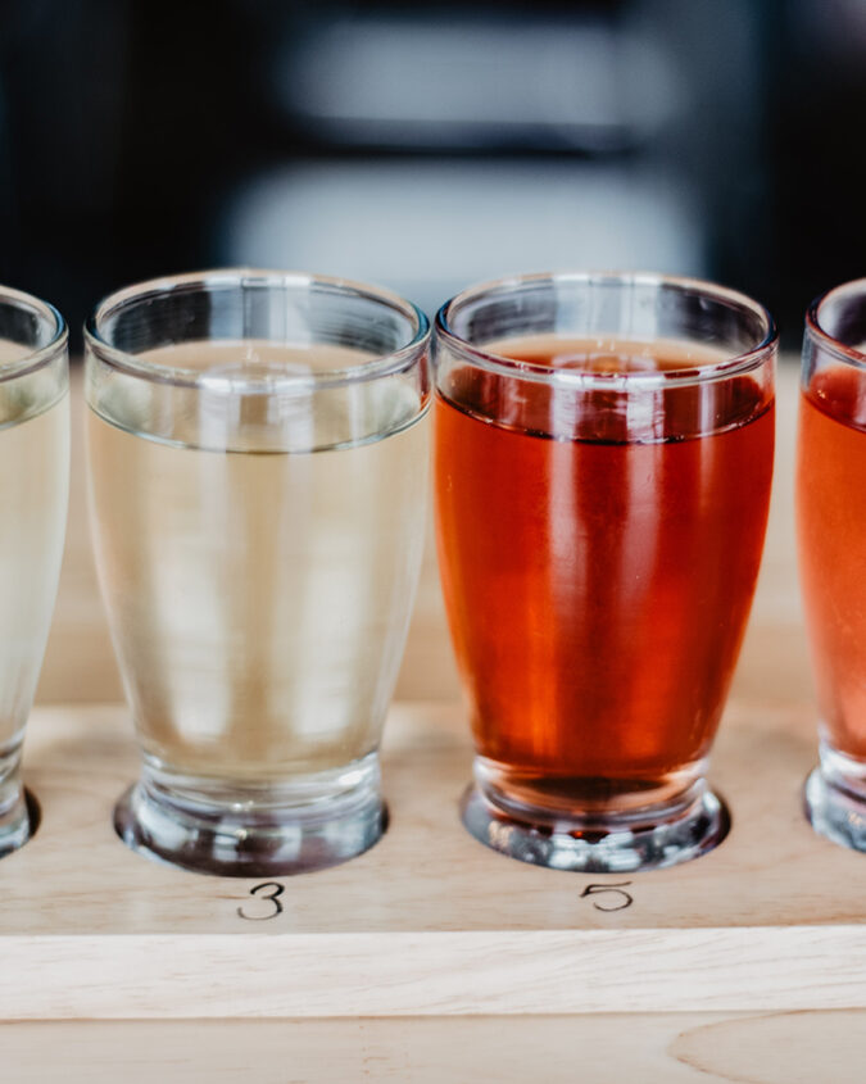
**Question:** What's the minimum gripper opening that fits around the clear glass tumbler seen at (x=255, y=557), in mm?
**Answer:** 56 mm

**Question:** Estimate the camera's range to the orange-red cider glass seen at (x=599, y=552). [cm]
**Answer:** 42.6 cm

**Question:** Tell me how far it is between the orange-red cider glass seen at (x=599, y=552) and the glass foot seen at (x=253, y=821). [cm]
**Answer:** 8.2 cm

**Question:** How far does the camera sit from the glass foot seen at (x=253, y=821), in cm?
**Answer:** 45.0 cm

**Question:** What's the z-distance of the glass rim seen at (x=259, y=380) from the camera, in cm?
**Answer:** 41.5 cm

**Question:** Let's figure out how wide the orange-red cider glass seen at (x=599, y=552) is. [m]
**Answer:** 0.056 m

